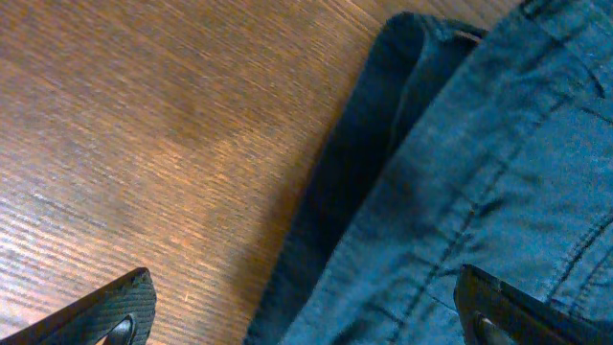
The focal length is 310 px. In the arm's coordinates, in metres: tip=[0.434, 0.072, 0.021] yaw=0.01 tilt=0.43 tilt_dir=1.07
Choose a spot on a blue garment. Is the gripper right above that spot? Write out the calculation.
Blue garment: at (463, 177)
Where the gripper would land: (287, 248)
Offset right in the image ≈ 0.086 m
Offset up in the image ≈ 0.028 m
Image right, in the arm's axes = (cos(yaw), sin(yaw)) = (cos(0.01), sin(0.01)) = (1.000, 0.010)
Image up, in the arm's axes = (-sin(yaw), cos(yaw)) = (-0.010, 1.000)
Move = offset right × image right + offset up × image up = 0.086 × (1.000, 0.010) + 0.028 × (-0.010, 1.000) = (0.086, 0.029) m
Target = tip + move = (0.434, 0.072) + (0.086, 0.029) = (0.520, 0.101) m
Distance to move = √(0.086² + 0.029²) = 0.091 m
Lined up (within 0.02 m)? 0.091 ≥ 0.02, so no
